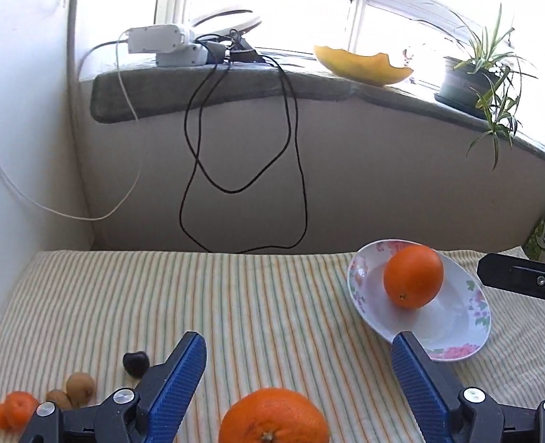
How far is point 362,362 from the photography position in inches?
9.61

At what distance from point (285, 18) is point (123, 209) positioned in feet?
3.207

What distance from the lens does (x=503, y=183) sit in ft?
1.854

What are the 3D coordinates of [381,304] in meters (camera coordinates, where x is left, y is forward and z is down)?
(-0.117, 0.296, 0.088)

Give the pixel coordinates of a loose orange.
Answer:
(273, 437)

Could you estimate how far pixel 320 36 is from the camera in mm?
1047

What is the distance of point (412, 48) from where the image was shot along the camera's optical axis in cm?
101.7

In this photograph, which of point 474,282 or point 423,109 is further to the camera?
point 423,109

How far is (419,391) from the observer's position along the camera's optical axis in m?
0.073

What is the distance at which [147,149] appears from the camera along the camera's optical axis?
17.84 inches

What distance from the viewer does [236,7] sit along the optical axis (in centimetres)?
74.9

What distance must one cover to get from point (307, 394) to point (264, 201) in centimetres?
37.1

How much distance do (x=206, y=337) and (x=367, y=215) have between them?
43.2cm

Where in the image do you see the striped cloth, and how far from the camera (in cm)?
[257,302], 29.6 cm

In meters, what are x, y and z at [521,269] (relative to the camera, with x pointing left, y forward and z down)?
(-0.127, 0.112, 0.020)

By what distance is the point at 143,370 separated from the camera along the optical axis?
21.0 cm

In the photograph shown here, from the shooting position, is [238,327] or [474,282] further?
[474,282]

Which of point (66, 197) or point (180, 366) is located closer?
point (180, 366)

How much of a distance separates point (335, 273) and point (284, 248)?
26.6 centimetres
